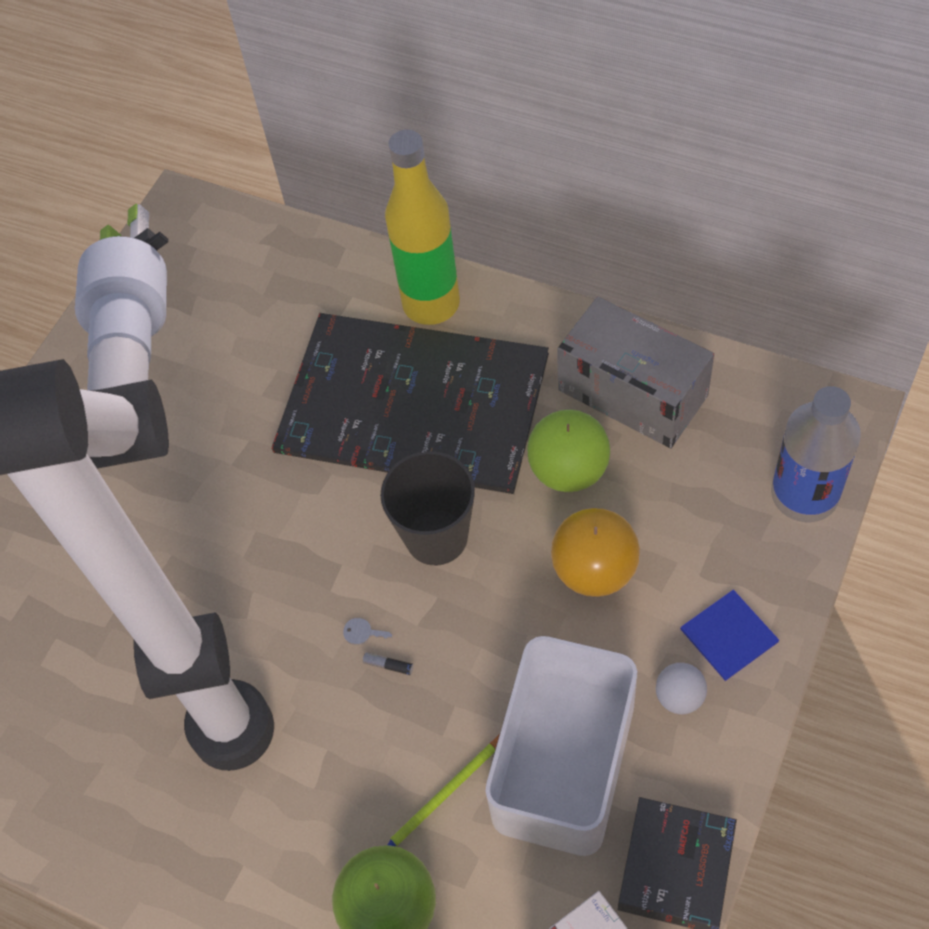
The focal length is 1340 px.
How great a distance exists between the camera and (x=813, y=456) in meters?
1.13

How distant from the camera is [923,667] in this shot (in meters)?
2.09

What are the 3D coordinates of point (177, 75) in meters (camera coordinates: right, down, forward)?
(-0.613, -0.832, 2.875)

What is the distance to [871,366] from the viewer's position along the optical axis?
1.60 m

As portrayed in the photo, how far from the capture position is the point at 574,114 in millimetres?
1451

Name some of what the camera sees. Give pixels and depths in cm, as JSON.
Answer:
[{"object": "box", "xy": [634, 372], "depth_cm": 123.3}, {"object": "bottle", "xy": [816, 456], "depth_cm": 113.0}]

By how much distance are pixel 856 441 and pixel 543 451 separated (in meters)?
0.27

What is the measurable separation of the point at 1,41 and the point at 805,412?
2429 millimetres

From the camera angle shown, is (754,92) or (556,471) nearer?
(556,471)

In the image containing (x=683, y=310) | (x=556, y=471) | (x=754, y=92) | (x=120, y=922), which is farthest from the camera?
(x=683, y=310)

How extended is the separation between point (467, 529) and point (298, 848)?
0.31m

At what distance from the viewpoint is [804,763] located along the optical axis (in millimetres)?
2030

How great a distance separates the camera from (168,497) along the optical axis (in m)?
1.29

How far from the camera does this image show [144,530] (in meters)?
1.27

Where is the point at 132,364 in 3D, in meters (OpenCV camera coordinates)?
(-0.238, -0.071, 0.962)

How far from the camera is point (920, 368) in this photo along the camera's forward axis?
236.5 cm

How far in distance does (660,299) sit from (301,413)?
55.2cm

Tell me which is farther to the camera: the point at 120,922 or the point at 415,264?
the point at 415,264
